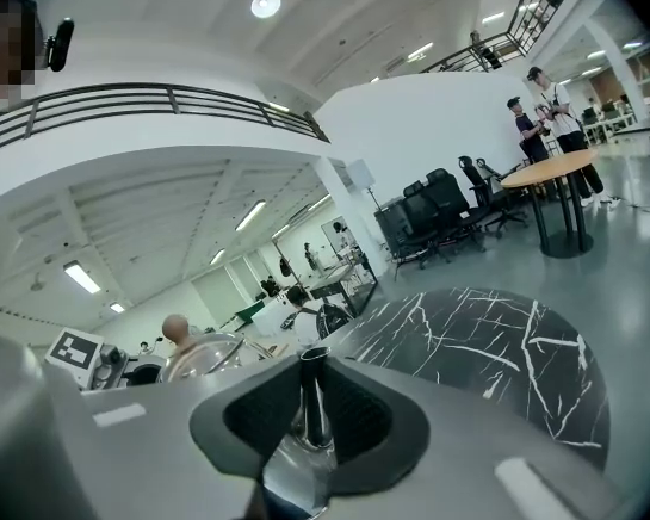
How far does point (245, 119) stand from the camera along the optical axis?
85.88 inches

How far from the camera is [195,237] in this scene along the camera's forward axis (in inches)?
136.61

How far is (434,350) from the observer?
36.5cm

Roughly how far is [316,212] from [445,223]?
3.51m

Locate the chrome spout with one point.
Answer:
[309,419]

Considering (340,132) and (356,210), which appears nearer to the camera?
(356,210)

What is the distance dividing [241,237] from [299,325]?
380.8 cm

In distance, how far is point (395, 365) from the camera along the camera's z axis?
15.41 inches

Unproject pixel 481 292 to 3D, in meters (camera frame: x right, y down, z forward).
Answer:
(0.453, 0.090, 0.427)

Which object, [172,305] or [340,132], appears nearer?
[340,132]

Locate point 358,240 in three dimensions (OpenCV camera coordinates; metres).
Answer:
(0.583, -0.346, 3.122)

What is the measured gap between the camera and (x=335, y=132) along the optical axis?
3.59 metres

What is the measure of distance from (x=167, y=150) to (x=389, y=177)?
350.0cm

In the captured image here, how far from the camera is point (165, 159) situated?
46.75 inches

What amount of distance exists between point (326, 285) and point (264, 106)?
3.42 meters

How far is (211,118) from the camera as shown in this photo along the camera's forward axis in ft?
5.18

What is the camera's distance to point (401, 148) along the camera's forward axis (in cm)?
303.6

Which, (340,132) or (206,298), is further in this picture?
(206,298)

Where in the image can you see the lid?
(208, 356)
